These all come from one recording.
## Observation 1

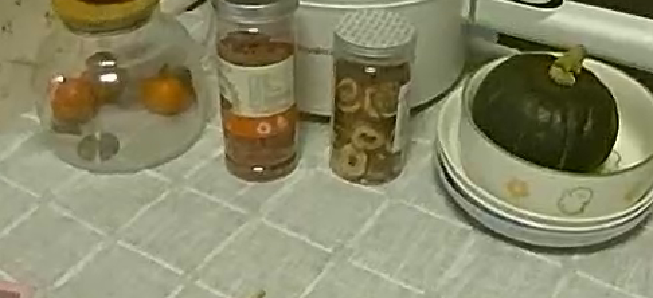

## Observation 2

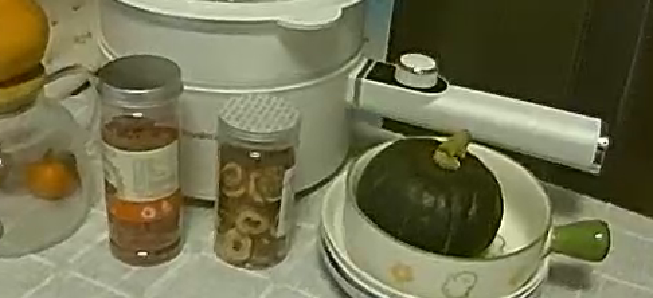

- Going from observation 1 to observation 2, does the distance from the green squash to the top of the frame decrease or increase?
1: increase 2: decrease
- 1
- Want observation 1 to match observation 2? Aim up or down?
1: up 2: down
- 1
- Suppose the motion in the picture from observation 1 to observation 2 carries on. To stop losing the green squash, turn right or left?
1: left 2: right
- 1
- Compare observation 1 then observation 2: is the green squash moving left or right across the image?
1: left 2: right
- 1
